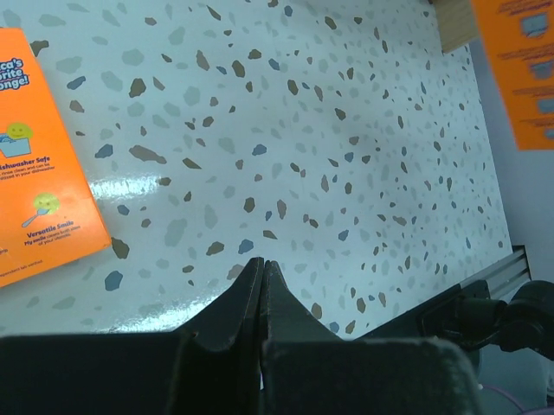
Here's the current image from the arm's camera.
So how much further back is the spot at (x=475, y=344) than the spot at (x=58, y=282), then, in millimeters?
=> 239 millimeters
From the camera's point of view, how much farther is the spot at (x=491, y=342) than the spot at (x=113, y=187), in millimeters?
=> 182 millimeters
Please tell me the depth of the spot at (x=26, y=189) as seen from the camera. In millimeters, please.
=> 202 millimeters
